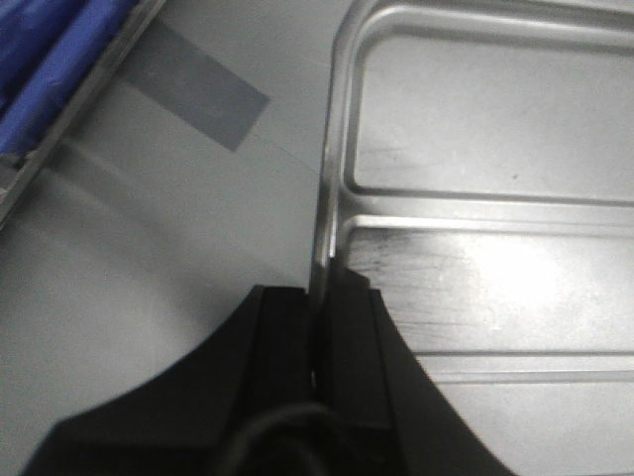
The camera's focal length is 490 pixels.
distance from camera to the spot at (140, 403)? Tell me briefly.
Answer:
Estimated at 6.6 centimetres.
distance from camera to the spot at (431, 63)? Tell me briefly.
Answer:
Estimated at 15.6 centimetres.
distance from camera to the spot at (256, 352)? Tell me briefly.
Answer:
Estimated at 9.0 centimetres.
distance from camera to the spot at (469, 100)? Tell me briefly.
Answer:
Estimated at 15.9 centimetres.
